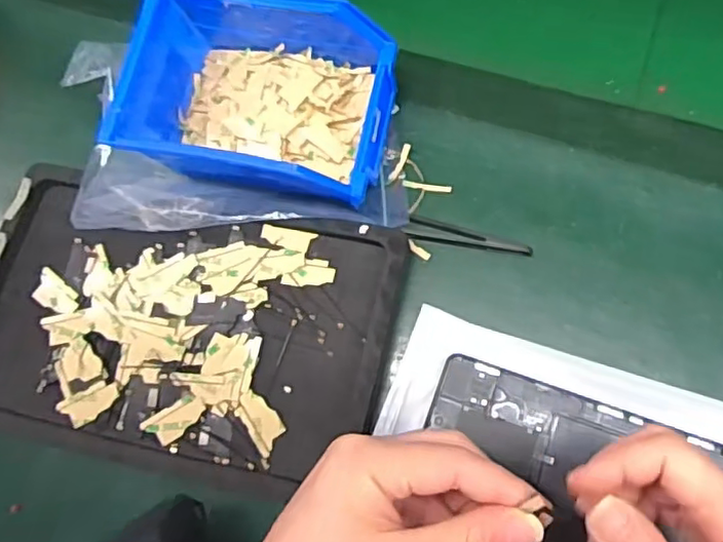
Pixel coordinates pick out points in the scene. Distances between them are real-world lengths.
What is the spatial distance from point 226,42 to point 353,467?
318 millimetres

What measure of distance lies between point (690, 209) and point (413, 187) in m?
0.17

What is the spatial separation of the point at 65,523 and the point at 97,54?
0.27 meters

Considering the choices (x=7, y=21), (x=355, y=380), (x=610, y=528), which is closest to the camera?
(x=610, y=528)

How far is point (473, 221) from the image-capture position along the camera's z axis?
1.215 ft

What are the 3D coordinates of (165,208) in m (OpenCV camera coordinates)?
(-0.115, -0.039, 0.395)

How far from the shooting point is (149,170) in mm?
417

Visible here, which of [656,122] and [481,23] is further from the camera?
[481,23]

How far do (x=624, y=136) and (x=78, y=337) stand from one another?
356 millimetres

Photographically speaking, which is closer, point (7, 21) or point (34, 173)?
point (34, 173)

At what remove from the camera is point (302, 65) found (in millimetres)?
393

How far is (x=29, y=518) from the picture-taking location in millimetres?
392

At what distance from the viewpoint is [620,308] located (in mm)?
342

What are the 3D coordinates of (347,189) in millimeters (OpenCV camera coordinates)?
(-5, -47, 350)

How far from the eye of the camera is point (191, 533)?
1.008ft

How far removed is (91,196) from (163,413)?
5.33 inches

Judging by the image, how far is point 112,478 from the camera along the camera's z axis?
38.1 centimetres

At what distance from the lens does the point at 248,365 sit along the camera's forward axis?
1.207 feet

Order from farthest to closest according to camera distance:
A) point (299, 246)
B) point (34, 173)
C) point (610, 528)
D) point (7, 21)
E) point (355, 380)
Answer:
1. point (7, 21)
2. point (34, 173)
3. point (299, 246)
4. point (355, 380)
5. point (610, 528)

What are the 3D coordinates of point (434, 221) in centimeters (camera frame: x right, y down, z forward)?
(4.7, -3.1, 36.7)

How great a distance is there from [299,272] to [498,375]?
0.433 ft

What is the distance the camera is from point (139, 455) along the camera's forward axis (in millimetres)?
379

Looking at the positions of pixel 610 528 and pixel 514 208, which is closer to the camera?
pixel 610 528
